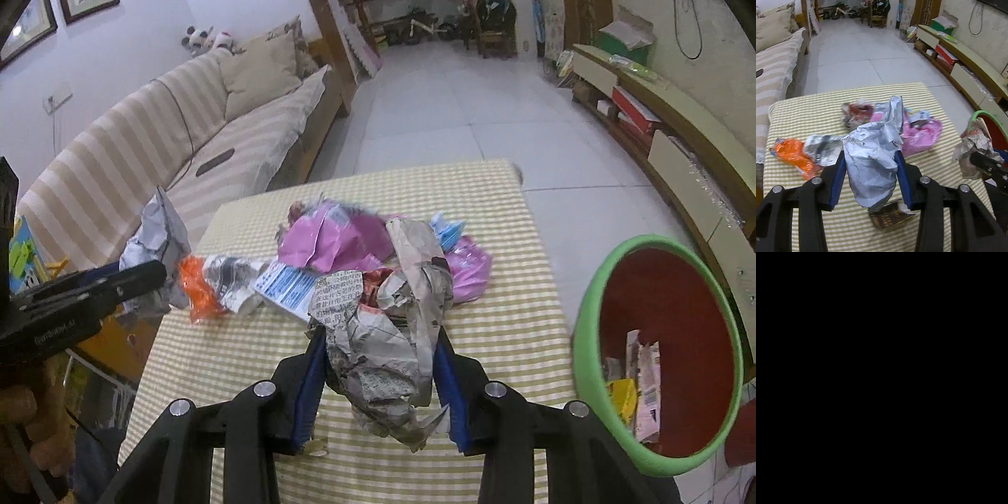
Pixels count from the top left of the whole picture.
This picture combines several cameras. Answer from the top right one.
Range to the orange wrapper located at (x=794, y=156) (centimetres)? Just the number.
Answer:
21.6
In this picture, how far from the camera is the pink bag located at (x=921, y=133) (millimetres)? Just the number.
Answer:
278
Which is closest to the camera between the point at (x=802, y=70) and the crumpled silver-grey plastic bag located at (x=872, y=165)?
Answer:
crumpled silver-grey plastic bag located at (x=872, y=165)
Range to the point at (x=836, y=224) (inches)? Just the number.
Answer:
7.9
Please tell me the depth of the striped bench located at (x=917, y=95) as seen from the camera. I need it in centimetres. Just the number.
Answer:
43.9
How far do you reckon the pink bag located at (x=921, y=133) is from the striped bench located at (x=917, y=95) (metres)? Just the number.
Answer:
0.201
